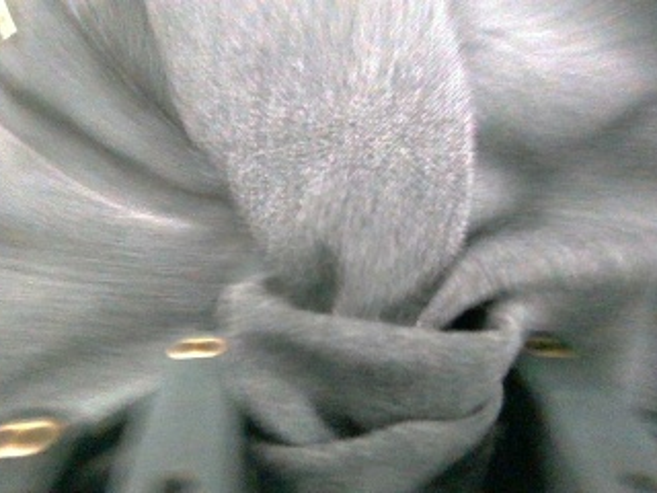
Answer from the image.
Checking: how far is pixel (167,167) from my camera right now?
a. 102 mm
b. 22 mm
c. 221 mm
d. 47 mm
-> a.
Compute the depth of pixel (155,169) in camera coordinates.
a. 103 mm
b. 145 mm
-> a.
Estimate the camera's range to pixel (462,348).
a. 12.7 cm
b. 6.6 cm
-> b.
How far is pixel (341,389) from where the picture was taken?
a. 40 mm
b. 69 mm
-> b.
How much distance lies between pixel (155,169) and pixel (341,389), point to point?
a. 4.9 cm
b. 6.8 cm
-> b.
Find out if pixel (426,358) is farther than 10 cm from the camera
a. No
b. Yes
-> a.
